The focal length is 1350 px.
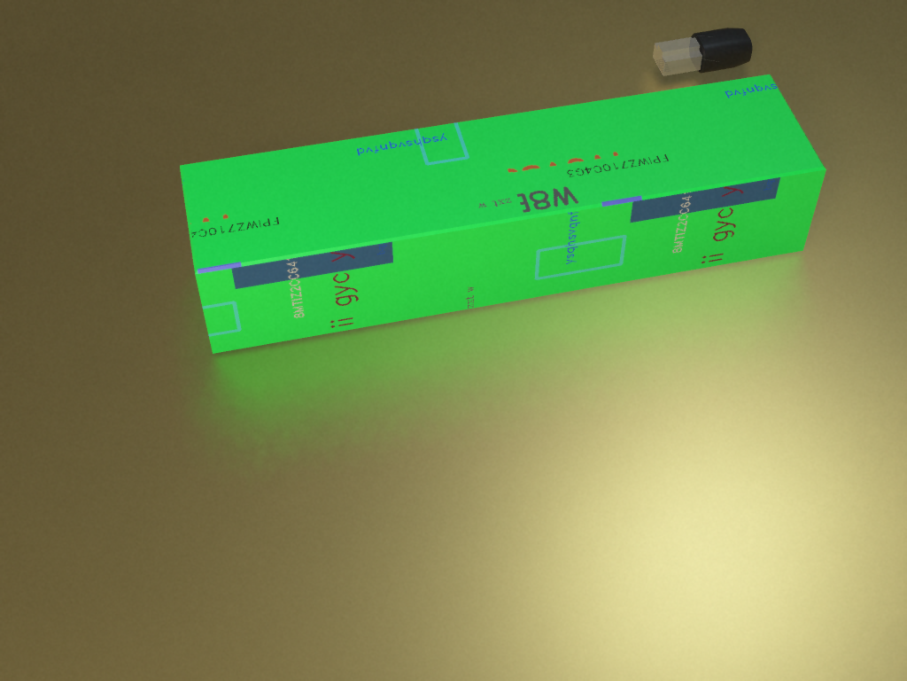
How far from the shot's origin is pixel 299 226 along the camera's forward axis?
40.7cm

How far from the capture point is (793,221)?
0.44 metres

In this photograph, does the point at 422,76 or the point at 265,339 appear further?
the point at 422,76

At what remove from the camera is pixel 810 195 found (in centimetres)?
43.1

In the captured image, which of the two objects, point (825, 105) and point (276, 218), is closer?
point (276, 218)

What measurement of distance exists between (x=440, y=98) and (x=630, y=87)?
71 millimetres

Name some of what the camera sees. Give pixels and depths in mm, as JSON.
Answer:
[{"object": "box", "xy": [496, 210], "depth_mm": 411}]

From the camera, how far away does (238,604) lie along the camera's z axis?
36.9 centimetres

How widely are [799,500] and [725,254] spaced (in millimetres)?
93

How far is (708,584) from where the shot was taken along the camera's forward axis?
0.37 meters

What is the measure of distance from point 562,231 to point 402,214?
0.05 m

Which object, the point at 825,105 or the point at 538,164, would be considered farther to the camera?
the point at 825,105

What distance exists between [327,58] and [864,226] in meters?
0.21

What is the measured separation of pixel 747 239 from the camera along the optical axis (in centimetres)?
44.1

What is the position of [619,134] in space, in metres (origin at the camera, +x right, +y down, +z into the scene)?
(0.053, -0.066, 0.433)

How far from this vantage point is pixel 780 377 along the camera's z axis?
1.374ft

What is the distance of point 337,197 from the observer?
0.41m

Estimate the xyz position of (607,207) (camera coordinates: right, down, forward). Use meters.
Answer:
(0.047, -0.041, 0.414)
